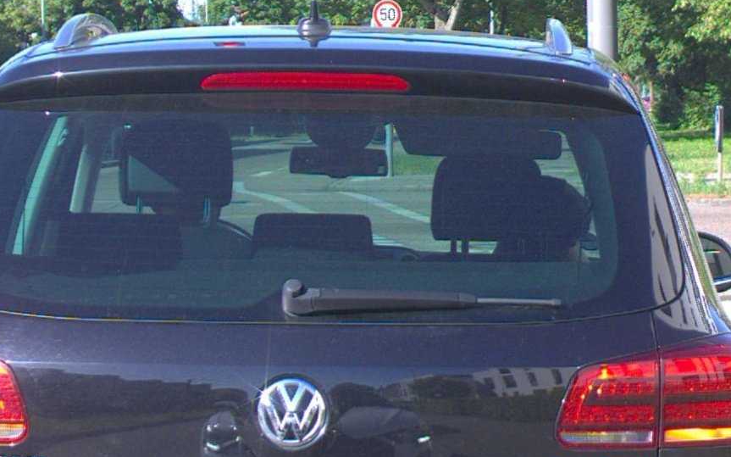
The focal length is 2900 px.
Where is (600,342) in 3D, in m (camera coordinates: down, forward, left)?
(0.19, 4.81, -0.39)

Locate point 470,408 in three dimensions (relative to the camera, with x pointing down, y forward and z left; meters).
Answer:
(0.29, 4.70, -0.17)

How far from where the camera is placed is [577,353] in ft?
15.5

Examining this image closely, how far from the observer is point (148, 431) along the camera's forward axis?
4713mm

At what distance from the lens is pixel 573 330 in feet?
15.6

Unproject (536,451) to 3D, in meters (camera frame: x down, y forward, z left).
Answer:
(0.36, 4.70, -0.28)

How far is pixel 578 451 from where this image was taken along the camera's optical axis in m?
4.75

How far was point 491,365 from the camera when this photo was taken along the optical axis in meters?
4.73

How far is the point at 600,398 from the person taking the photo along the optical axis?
4719 millimetres

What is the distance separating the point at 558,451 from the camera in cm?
470

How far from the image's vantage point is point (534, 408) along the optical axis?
15.6ft

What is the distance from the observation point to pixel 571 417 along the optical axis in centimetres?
474
